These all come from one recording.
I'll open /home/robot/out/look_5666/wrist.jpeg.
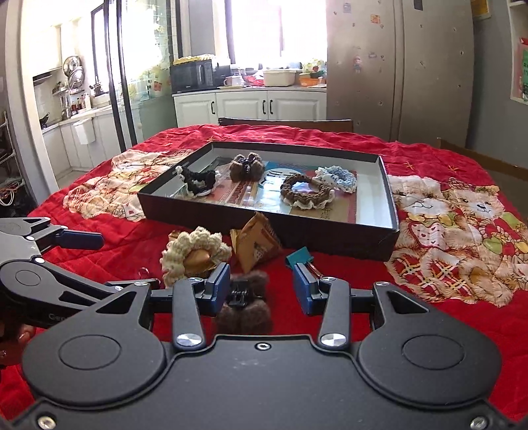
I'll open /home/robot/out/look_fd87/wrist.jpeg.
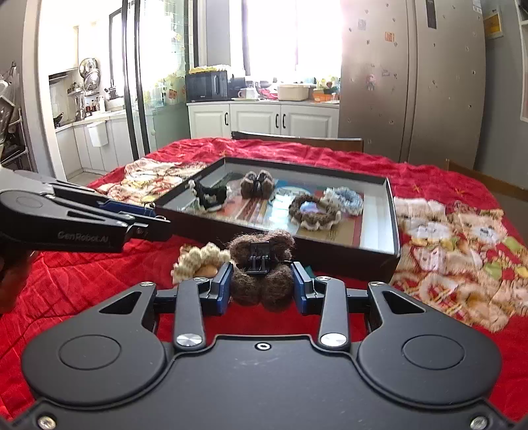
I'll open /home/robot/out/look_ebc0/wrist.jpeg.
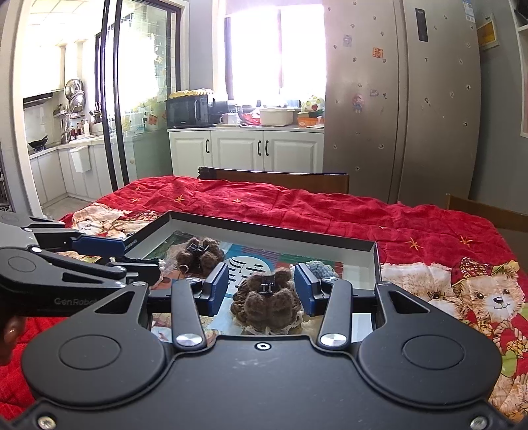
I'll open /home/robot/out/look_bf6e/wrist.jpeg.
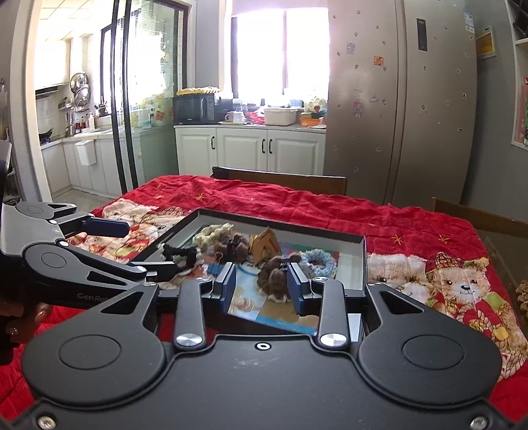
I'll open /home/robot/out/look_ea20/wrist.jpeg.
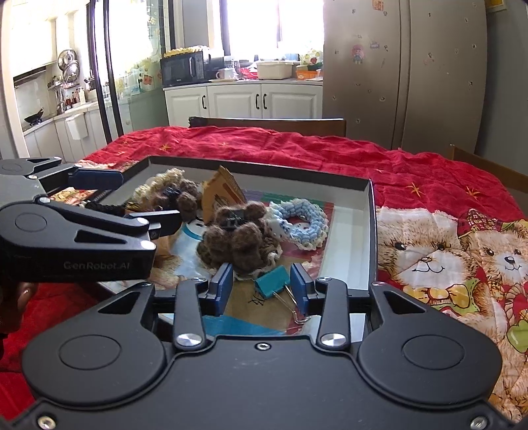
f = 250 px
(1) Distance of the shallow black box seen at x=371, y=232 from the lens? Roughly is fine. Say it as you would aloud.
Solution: twenty centimetres
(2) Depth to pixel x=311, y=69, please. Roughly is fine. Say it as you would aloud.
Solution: one hundred fifty-four centimetres
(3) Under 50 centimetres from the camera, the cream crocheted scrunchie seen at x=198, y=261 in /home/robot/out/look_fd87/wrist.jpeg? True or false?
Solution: true
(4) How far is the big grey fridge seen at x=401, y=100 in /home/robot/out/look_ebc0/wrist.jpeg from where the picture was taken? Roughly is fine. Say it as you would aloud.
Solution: one hundred three centimetres
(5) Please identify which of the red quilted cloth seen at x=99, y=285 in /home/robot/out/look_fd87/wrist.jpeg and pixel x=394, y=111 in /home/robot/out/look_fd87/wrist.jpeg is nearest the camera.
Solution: the red quilted cloth seen at x=99, y=285 in /home/robot/out/look_fd87/wrist.jpeg
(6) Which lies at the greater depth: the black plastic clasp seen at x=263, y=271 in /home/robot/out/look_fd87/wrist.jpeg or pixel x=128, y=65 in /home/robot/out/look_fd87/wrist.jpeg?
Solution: pixel x=128, y=65 in /home/robot/out/look_fd87/wrist.jpeg
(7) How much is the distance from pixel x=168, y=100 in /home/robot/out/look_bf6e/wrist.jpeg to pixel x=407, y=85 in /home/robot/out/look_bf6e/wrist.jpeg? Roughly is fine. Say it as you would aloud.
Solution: two hundred four centimetres
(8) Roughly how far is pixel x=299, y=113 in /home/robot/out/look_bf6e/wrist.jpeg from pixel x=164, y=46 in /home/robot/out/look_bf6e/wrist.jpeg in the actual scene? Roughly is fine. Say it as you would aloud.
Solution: one hundred forty-nine centimetres
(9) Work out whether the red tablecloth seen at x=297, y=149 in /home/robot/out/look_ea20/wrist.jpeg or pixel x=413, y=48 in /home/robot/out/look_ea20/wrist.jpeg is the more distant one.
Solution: pixel x=413, y=48 in /home/robot/out/look_ea20/wrist.jpeg
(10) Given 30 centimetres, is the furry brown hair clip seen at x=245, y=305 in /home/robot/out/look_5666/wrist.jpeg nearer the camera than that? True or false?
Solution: true
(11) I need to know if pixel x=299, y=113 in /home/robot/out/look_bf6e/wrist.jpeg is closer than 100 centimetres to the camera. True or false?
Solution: false
